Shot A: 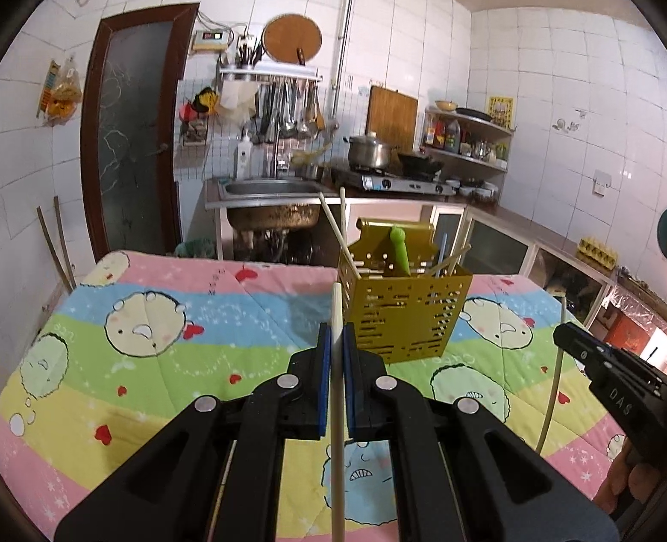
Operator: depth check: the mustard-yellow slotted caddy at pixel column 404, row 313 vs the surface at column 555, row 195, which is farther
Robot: The surface at column 555, row 195
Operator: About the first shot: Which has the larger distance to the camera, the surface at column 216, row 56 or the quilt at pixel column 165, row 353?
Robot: The surface at column 216, row 56
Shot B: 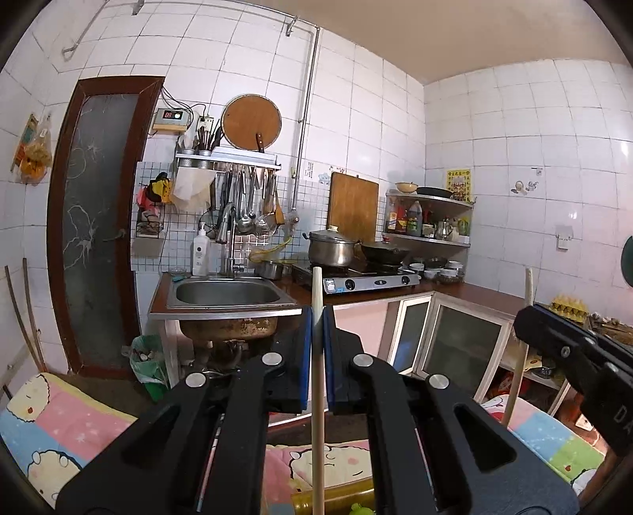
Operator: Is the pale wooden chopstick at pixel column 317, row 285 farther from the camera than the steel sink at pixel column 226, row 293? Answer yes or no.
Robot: No
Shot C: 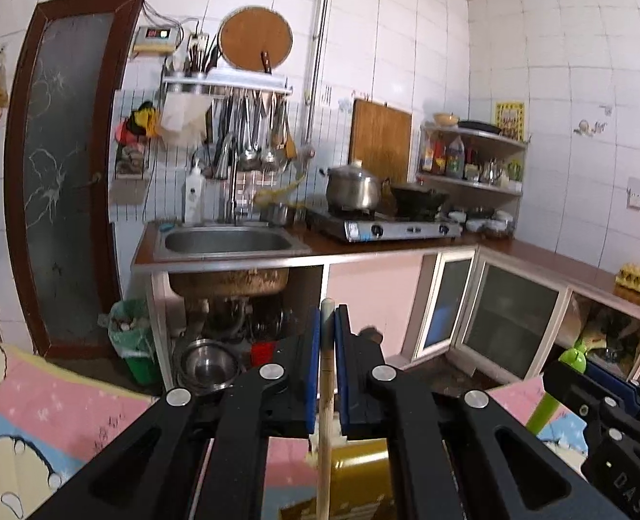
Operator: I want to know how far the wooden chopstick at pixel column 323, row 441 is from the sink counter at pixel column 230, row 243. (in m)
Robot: About 1.024 meters
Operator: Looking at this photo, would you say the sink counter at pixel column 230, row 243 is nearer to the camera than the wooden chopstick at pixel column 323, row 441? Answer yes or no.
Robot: No
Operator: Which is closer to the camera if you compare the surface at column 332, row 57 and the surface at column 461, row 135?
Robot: The surface at column 332, row 57
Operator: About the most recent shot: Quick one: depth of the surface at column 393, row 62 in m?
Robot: About 1.490 meters
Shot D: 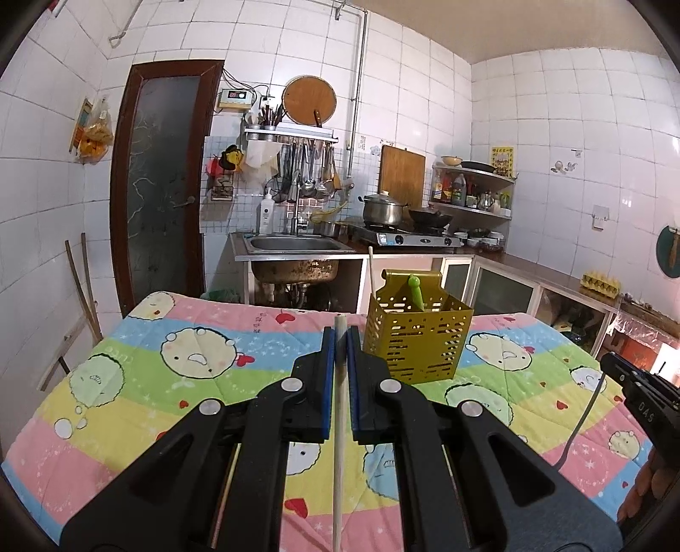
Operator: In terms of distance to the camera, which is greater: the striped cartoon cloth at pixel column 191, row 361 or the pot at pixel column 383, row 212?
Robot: The pot
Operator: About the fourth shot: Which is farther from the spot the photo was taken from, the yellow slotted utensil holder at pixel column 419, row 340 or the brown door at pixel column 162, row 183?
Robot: The brown door
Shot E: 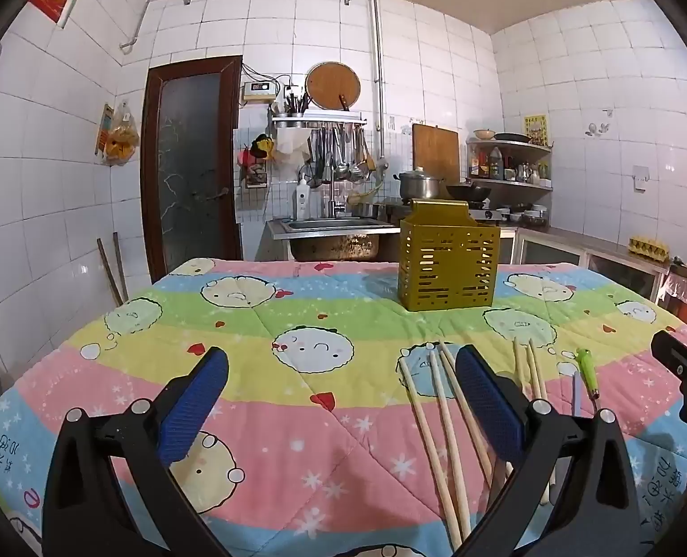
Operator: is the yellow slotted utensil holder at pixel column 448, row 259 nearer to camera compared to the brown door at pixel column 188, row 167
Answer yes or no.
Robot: Yes
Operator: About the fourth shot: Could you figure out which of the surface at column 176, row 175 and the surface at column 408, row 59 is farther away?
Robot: The surface at column 408, row 59
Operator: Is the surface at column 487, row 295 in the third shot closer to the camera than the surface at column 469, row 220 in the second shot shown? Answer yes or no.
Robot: Yes
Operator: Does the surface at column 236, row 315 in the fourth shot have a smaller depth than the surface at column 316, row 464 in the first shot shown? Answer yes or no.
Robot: No
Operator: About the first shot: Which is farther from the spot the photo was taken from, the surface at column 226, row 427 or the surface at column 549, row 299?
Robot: The surface at column 549, row 299
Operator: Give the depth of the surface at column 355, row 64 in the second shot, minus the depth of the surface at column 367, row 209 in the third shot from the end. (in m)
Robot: 0.328 meters
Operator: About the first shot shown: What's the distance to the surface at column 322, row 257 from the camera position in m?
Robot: About 1.436 meters
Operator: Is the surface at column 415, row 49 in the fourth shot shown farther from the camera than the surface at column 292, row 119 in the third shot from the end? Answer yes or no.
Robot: Yes
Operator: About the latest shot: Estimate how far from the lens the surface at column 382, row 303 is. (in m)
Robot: About 0.419 meters
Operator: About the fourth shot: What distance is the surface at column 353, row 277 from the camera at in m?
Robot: About 1.375 meters
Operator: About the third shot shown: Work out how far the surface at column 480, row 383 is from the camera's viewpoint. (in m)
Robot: About 1.399 meters
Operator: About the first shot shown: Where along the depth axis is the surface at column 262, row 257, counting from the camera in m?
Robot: About 1.490 meters
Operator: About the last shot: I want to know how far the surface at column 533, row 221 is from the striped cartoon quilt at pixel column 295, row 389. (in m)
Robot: About 2.123 meters
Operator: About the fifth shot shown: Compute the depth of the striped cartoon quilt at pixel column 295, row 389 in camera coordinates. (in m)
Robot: About 0.240 meters
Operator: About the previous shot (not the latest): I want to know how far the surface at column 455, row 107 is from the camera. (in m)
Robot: About 1.971 meters
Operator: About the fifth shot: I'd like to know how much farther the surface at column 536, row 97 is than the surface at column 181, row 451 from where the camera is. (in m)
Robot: About 1.471 meters
